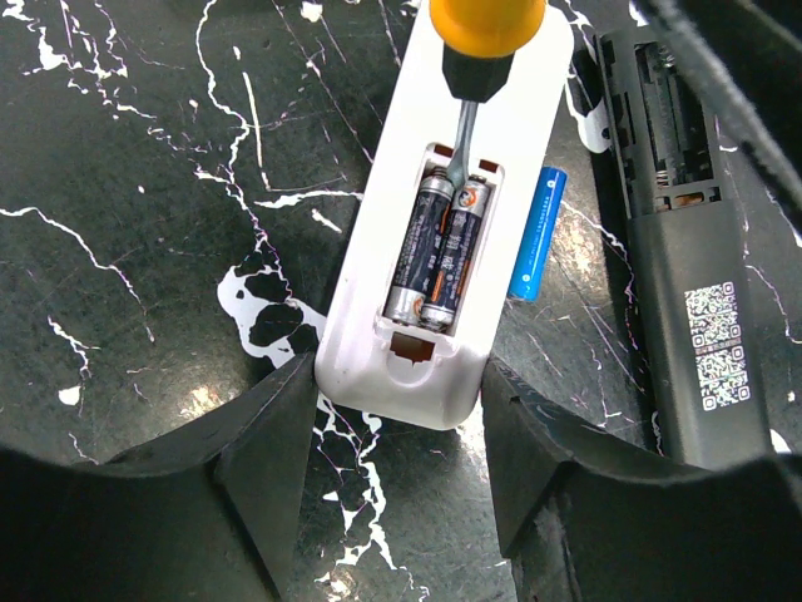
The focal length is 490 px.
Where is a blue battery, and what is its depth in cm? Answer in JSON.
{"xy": [539, 233], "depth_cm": 15.4}
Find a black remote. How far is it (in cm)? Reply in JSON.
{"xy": [683, 251], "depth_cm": 15.8}
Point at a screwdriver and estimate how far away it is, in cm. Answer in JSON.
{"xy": [488, 25], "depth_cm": 8.1}
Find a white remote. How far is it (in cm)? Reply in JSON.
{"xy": [526, 113], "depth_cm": 14.0}
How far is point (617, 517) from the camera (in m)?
0.055
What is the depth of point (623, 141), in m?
0.160
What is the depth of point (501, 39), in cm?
8.3
